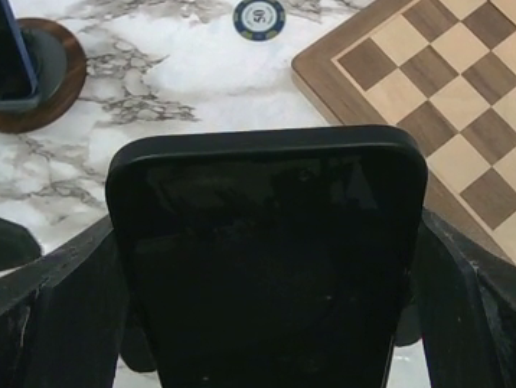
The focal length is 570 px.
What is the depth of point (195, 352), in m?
0.156
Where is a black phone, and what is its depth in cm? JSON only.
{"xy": [265, 293], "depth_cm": 14.3}
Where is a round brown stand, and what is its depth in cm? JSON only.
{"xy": [49, 67], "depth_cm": 41.0}
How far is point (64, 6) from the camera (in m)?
0.441
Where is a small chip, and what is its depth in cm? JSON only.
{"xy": [260, 18], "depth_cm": 43.3}
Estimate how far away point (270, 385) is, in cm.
17.0
